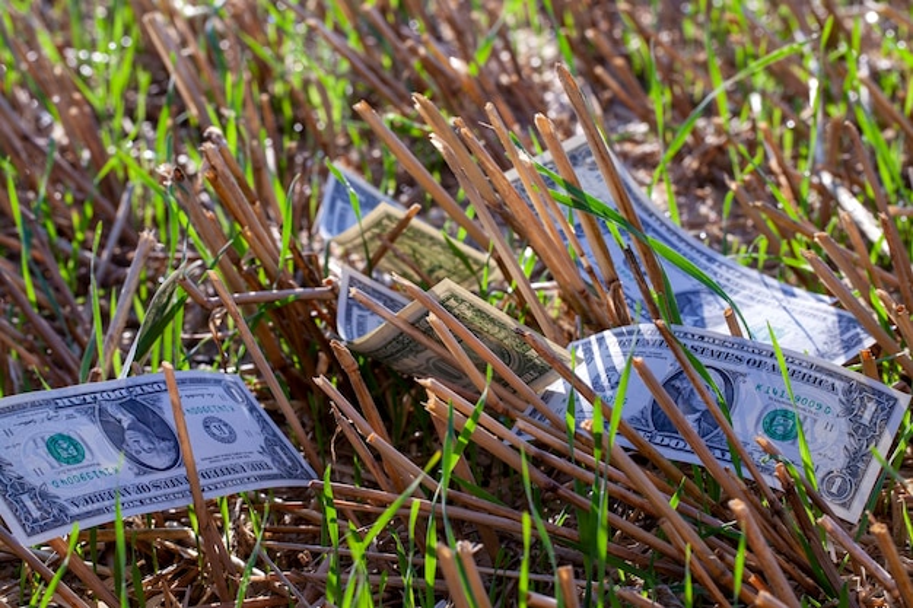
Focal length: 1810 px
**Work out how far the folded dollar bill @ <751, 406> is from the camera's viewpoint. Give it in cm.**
Maybe 81.4 centimeters.

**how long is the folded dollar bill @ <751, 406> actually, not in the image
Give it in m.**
Around 0.146 meters long.

